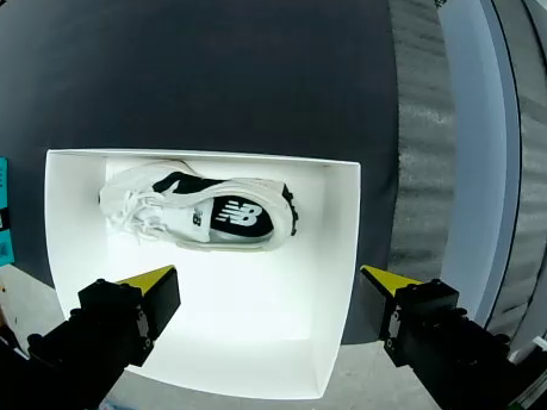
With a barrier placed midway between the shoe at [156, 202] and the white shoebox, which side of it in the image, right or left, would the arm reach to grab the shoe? left
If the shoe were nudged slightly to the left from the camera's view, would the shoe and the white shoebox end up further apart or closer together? further apart
